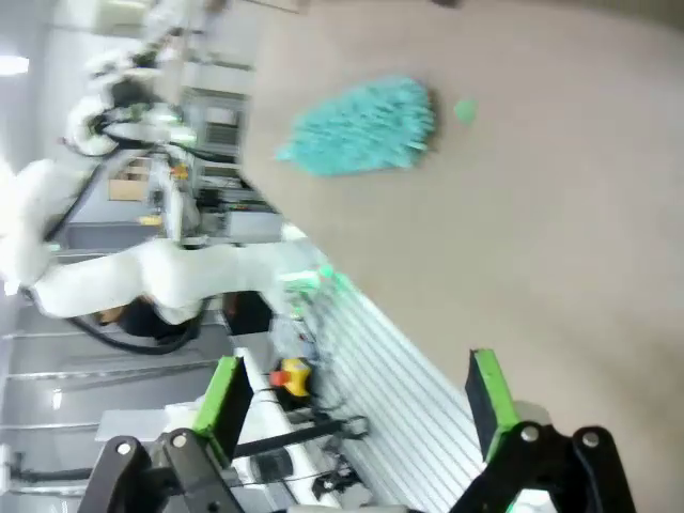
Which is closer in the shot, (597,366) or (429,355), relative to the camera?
(597,366)

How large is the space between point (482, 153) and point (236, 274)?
61.3 cm

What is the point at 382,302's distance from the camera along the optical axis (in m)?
0.516

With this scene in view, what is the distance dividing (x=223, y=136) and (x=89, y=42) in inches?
166.58

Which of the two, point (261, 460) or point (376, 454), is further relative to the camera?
point (261, 460)

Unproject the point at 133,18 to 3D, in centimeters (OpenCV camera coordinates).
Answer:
(-329.0, -384.8, 455.5)

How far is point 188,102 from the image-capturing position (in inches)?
83.96

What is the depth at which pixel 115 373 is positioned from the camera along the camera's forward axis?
9.513ft

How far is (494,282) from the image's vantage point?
36.7 centimetres

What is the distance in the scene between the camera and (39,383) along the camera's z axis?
2.440m

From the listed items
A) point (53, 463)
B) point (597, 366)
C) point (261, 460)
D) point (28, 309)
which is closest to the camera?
point (597, 366)

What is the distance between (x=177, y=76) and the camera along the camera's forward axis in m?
1.820

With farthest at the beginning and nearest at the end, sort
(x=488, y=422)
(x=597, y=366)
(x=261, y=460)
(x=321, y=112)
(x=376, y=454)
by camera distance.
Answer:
(x=261, y=460), (x=376, y=454), (x=321, y=112), (x=597, y=366), (x=488, y=422)

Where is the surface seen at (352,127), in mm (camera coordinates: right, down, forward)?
(12, -180, 490)

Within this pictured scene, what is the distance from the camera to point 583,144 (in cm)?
27.4

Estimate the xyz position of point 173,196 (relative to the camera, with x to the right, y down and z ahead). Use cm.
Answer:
(-98.6, -39.6, 208.8)

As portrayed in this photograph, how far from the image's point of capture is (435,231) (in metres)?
0.430

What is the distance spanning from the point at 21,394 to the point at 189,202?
2262mm

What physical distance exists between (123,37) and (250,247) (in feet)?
19.708

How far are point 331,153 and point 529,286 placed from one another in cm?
33.4

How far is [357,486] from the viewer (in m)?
0.800

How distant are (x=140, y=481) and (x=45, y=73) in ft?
20.734

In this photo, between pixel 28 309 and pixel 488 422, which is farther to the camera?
pixel 28 309
